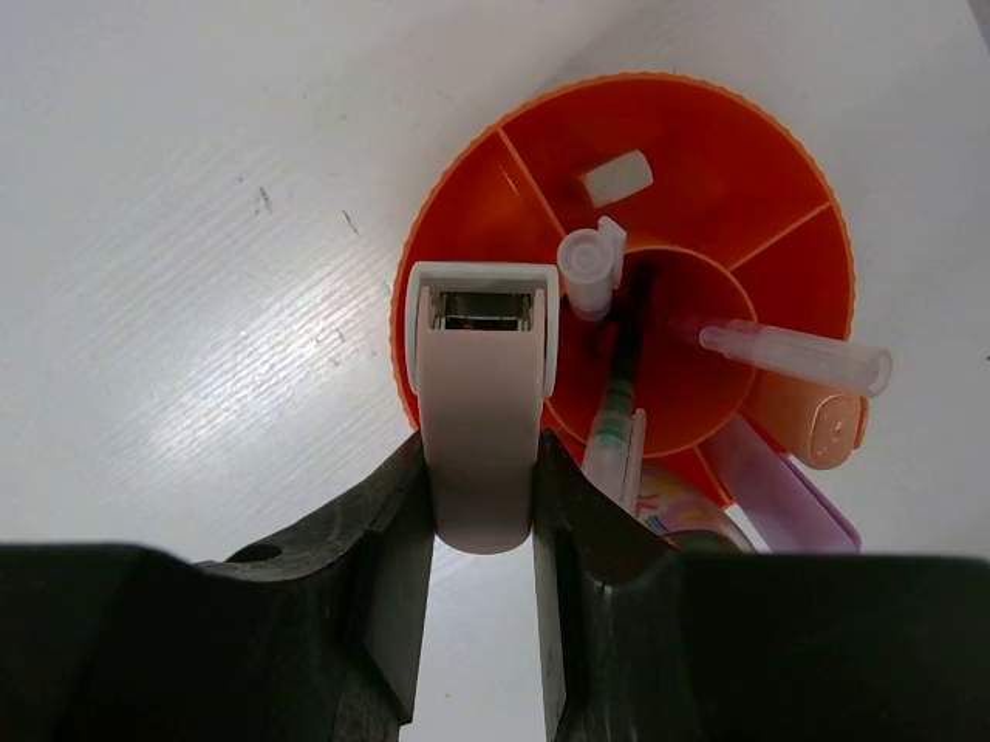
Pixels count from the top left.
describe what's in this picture Two dark gripper fingers hold a pale pink and white item, possibly a stapler, over a round orange divided organizer with pens and other small items in it.
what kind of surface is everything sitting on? A white, slightly shiny surface with a few dark scuff marks.
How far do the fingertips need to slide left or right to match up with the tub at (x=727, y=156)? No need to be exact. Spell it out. right eight centimetres
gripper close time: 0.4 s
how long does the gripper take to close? The gripper close time is 0.4 s.
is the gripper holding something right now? Yes, it is.
